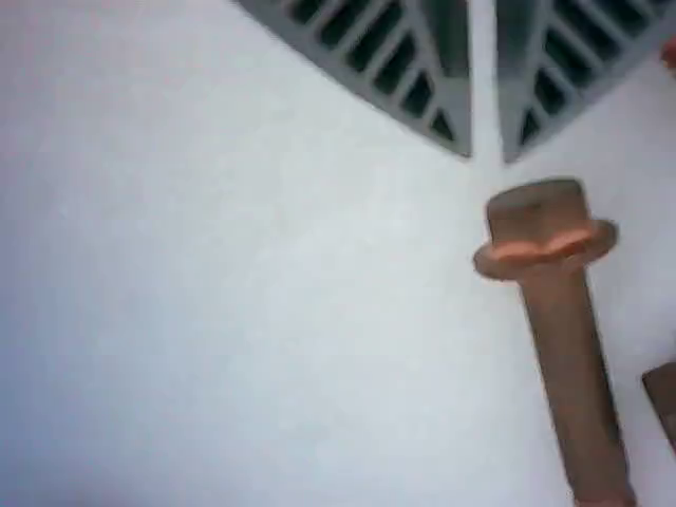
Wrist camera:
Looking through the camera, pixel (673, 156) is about 16.7 centimetres away.
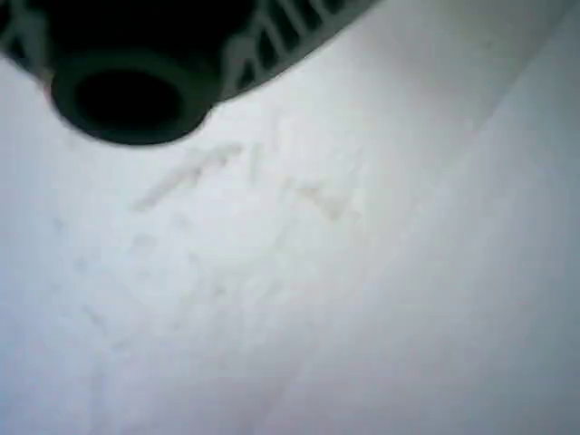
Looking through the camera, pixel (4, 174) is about 20.5 centimetres away.
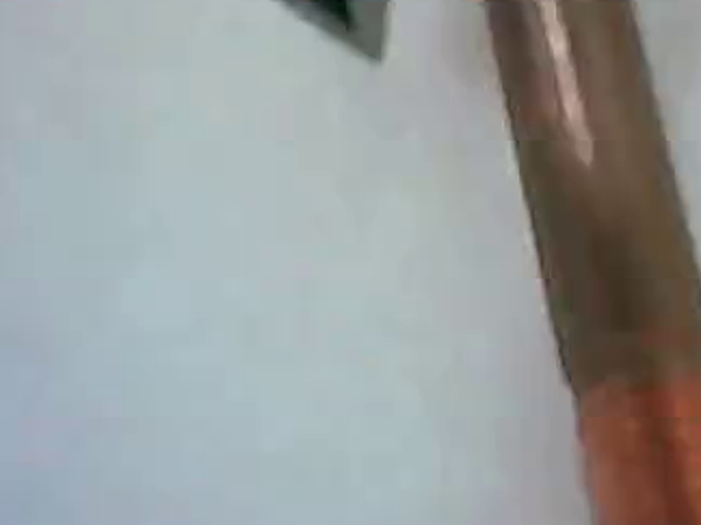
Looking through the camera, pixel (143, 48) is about 13.2 centimetres away.
